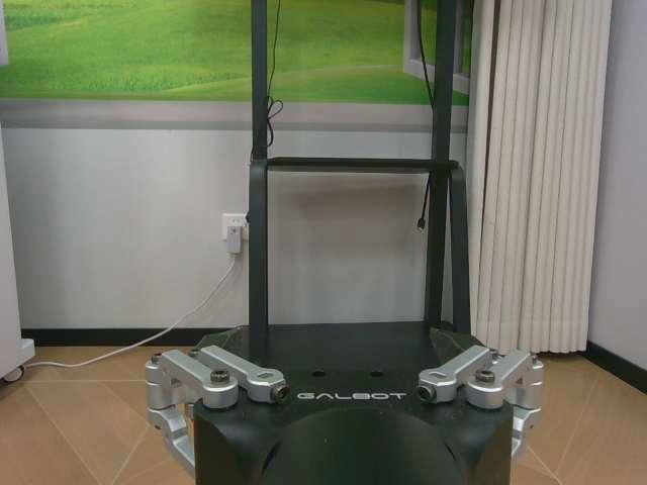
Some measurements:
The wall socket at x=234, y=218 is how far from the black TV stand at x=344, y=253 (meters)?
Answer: about 0.37 metres
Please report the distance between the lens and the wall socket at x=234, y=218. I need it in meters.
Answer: about 1.24 metres
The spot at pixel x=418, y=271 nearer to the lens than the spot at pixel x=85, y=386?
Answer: no
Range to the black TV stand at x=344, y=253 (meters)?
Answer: about 1.29 metres
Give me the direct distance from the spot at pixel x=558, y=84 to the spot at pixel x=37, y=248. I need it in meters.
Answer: about 1.63 metres
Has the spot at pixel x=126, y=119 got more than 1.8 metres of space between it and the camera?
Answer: no
